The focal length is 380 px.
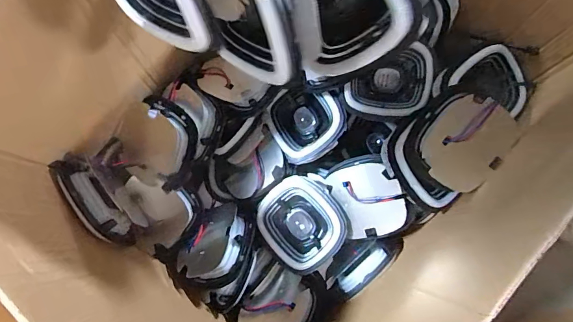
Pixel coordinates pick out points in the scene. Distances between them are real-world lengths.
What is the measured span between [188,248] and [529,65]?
0.578m

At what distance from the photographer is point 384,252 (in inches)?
23.81

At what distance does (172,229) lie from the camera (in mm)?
593

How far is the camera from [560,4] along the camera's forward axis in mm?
494

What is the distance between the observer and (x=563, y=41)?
53.3 cm

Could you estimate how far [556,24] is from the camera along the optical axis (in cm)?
51.8

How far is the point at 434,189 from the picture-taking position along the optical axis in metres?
0.542

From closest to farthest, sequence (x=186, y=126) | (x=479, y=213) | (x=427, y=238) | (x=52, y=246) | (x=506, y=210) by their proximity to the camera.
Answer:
(x=52, y=246), (x=506, y=210), (x=479, y=213), (x=186, y=126), (x=427, y=238)

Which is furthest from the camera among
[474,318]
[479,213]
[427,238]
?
[427,238]

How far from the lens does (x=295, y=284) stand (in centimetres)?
66.7

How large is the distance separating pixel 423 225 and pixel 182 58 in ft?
1.568

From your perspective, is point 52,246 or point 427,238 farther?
point 427,238

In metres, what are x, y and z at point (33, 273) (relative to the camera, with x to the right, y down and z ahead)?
(-0.222, 0.099, 0.336)

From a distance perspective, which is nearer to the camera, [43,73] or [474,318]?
[474,318]

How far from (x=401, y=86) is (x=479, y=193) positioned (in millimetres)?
197

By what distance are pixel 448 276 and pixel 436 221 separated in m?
0.218

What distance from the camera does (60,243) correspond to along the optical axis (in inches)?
16.53

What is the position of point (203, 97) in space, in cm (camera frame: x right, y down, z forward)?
(-12.6, -9.6, 57.7)

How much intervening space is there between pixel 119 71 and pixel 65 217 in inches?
8.08

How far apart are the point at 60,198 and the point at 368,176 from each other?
1.402ft

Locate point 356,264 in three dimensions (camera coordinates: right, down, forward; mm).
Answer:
(115, 170, 625)

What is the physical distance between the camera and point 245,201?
25.25 inches

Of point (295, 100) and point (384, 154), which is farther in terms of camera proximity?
point (295, 100)
